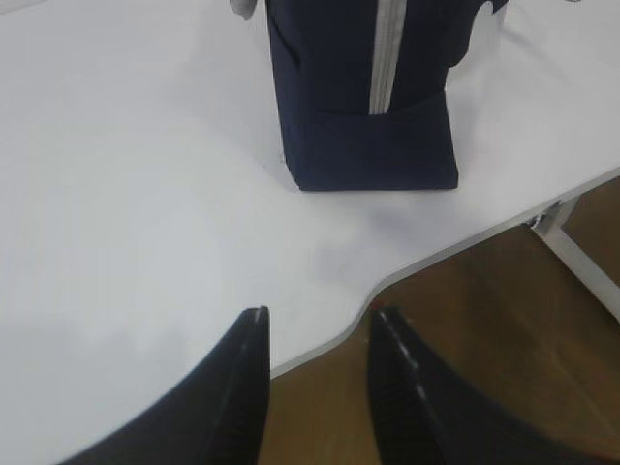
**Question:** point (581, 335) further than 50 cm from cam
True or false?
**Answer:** True.

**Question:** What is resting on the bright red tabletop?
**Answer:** The tabletop is white, not red; a dark fabric item is on it.

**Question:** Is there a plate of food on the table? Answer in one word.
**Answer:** No

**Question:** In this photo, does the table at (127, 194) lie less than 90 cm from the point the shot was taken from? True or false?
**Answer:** True.

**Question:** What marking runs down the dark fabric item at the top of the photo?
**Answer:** A pale grey vertical strip runs down it.

